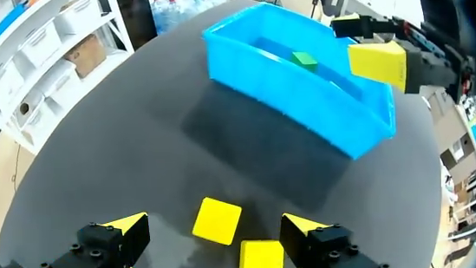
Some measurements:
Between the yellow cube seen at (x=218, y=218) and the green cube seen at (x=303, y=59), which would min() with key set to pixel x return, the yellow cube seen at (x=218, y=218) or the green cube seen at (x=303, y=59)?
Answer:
The yellow cube
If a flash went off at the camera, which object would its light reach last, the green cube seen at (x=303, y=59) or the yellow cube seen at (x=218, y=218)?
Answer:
The green cube
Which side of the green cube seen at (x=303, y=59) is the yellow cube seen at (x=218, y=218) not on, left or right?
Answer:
Right
